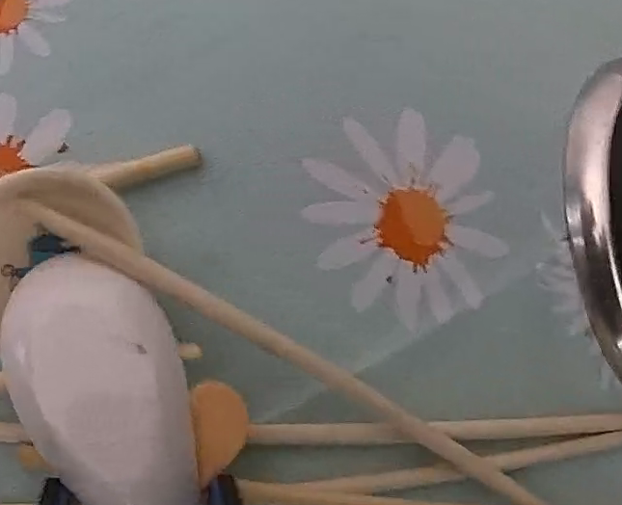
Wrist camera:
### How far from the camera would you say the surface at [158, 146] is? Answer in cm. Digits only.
10

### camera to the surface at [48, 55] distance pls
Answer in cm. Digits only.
10

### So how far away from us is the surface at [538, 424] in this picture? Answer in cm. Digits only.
12

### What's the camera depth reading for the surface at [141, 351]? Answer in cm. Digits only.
9

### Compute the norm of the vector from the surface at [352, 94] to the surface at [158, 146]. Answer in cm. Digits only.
4

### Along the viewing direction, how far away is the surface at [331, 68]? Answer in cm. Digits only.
12

